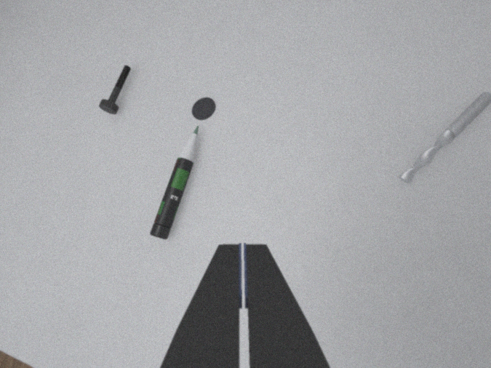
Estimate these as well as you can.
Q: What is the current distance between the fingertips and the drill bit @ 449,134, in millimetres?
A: It measures 177 millimeters.
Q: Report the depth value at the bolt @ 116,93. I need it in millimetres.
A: 303 millimeters.
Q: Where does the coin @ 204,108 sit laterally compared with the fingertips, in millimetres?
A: 36 millimeters to the left, roughly.
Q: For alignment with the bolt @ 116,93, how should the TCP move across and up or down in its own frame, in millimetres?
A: 138 millimeters to the left and 9 millimeters up should do it.
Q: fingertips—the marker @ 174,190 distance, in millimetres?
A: My estimate: 141 millimeters.
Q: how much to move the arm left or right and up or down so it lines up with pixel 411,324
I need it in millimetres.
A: 102 millimeters to the right and 84 millimeters down to line up with pixel 411,324.
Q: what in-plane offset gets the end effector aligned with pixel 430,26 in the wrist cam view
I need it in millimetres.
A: 155 millimeters to the right and 74 millimeters up should do it.
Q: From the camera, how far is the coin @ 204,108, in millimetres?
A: Depth: 268 millimeters.
